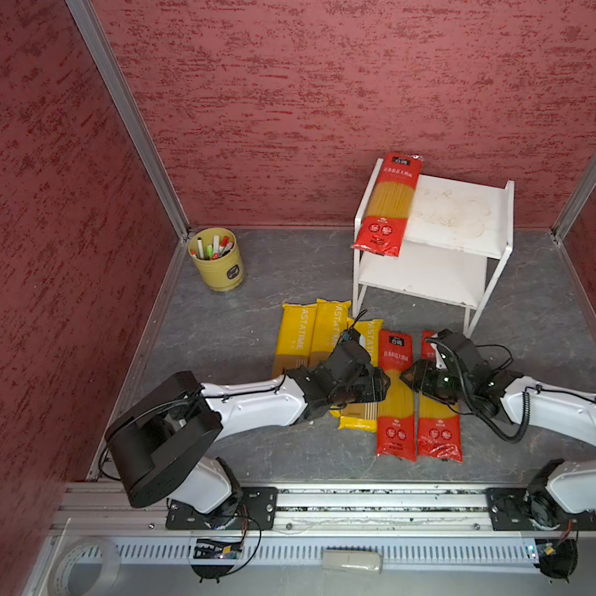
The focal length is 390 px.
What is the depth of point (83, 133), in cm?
81.8
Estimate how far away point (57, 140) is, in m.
0.74
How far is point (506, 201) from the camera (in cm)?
80.4
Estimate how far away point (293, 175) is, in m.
1.10
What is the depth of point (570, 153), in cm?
106.2
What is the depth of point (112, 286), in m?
0.92
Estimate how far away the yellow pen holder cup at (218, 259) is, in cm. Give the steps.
Edge pixels: (197, 269), (239, 249)
True size ≈ 12.1 cm
Size in the image = √((239 − 197)² + (269 − 249)²) = 47 px
Depth = focal length × true size / size in the image = 390 × 12.1 / 47 = 100.4 cm
